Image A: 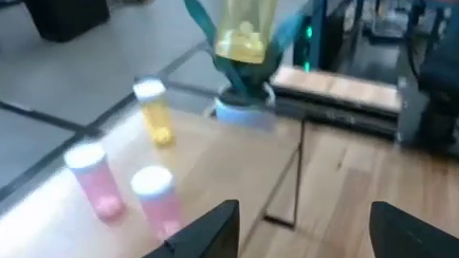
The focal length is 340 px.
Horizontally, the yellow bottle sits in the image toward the left.
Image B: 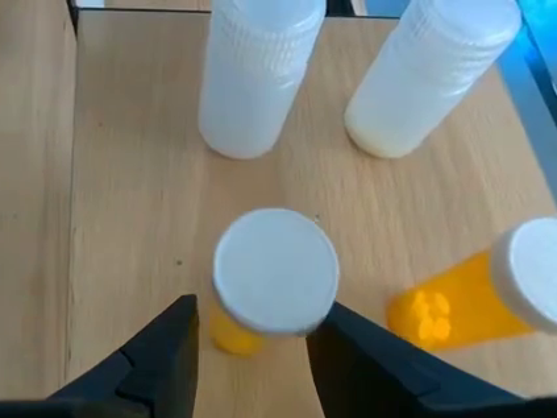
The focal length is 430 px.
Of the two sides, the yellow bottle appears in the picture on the right.
